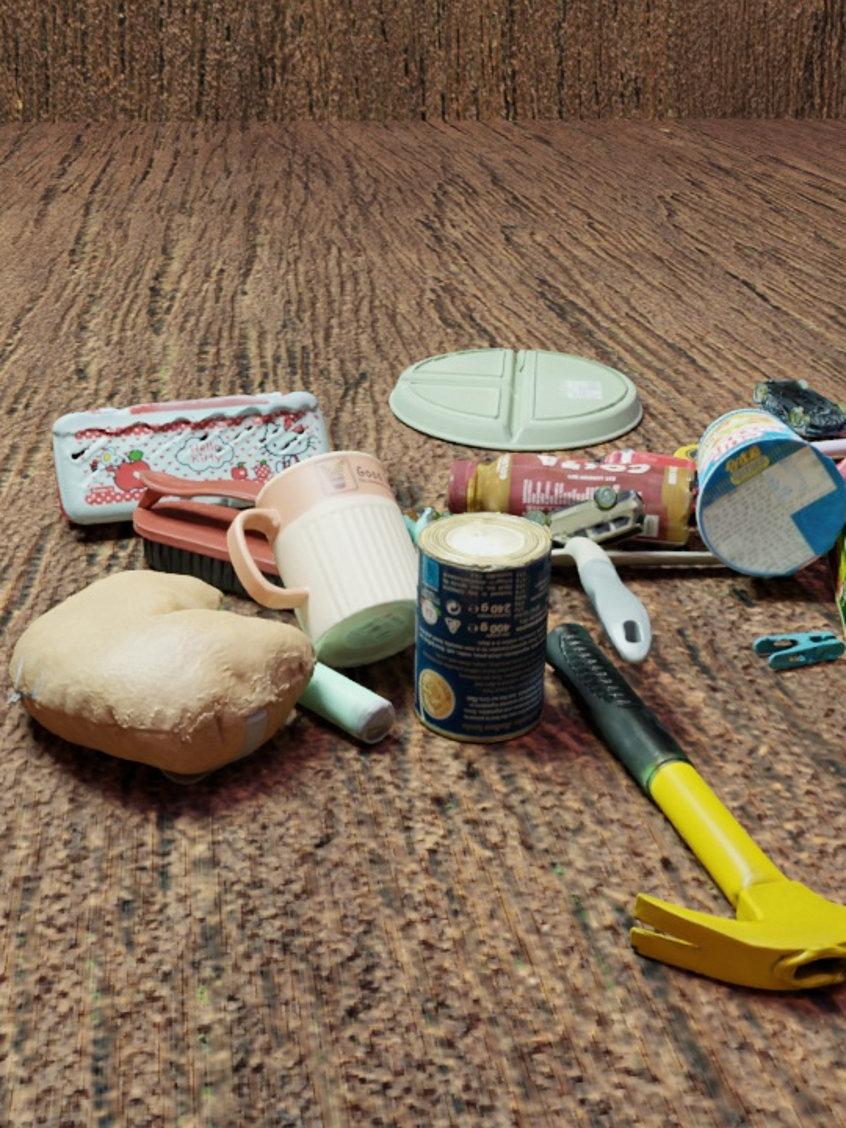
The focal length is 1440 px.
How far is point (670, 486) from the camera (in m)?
1.067
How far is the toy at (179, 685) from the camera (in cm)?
81.2
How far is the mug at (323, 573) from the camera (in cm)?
85.5
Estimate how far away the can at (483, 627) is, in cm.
80.6
